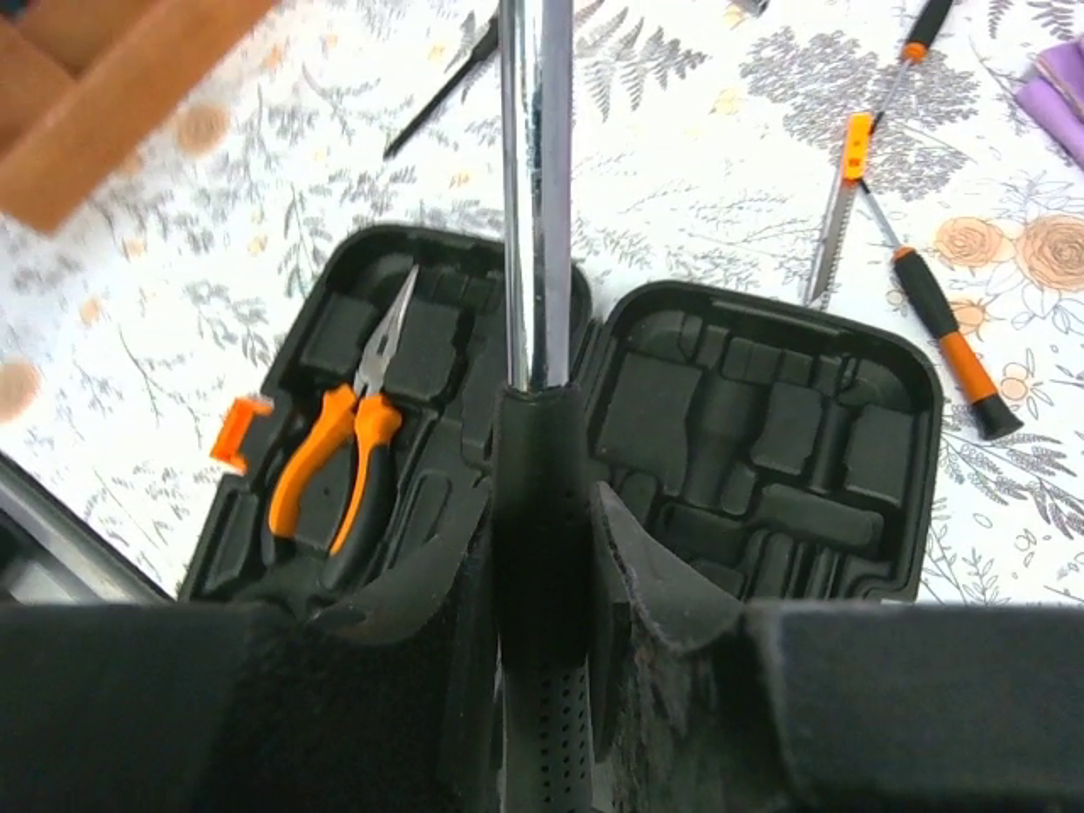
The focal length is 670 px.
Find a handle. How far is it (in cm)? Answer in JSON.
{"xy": [332, 427], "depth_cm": 32.1}
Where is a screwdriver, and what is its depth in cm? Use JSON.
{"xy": [995, 419], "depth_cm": 27.6}
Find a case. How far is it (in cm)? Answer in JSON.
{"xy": [763, 431], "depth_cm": 28.1}
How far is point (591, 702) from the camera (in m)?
0.126
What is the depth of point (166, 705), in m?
0.031
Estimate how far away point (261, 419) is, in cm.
32.2
